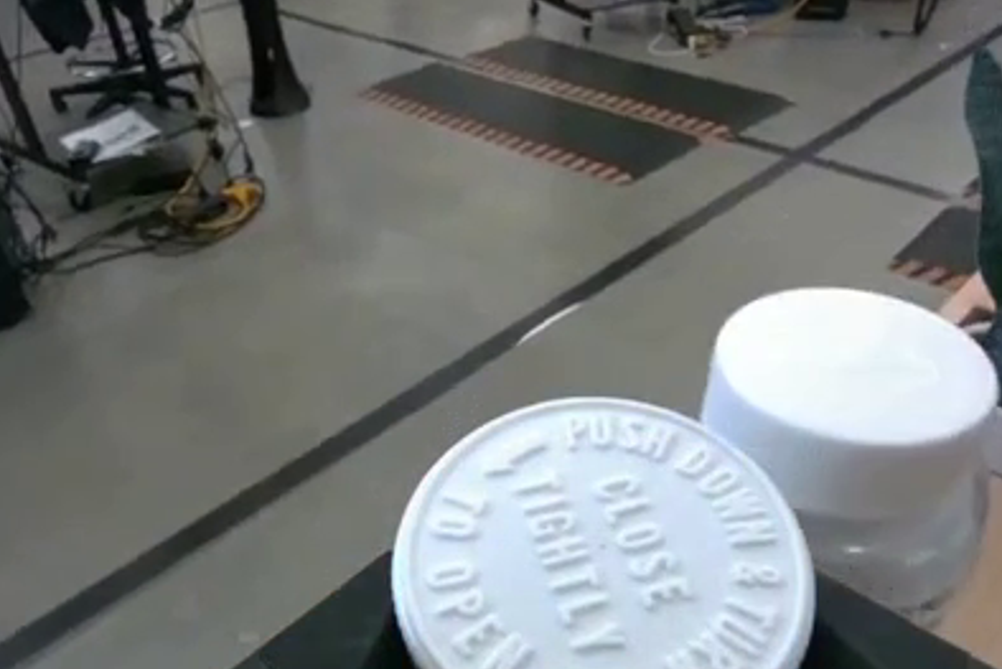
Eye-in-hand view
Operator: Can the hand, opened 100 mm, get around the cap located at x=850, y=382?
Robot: Yep
